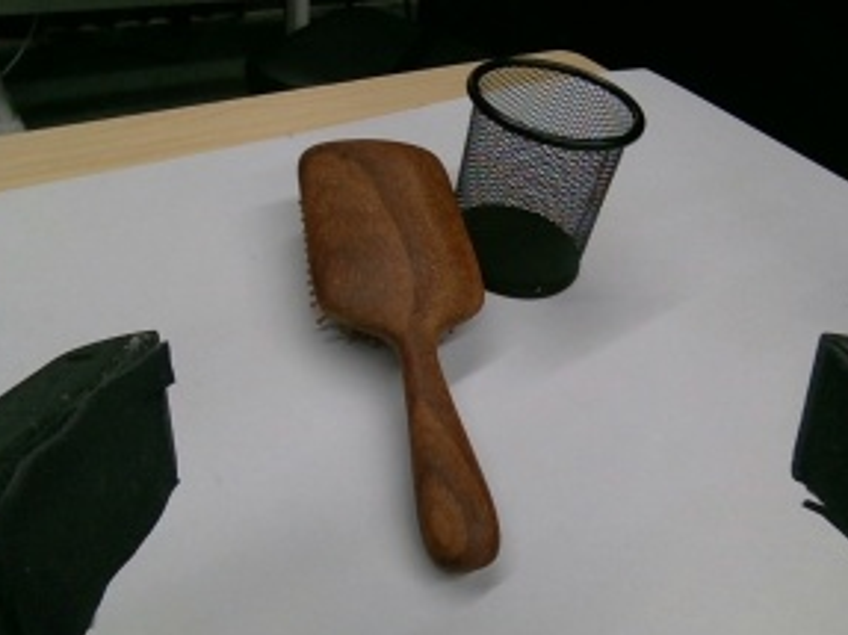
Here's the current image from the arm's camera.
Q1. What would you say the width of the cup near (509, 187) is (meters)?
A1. 0.077 m

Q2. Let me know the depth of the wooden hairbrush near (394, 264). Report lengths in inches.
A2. 11.7 in

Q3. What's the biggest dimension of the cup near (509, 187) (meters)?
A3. 0.126 m

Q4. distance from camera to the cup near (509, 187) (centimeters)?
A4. 31.6 cm

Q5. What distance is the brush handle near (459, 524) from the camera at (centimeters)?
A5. 23.4 cm

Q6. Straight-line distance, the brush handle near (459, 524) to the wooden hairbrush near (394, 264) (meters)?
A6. 0.125 m

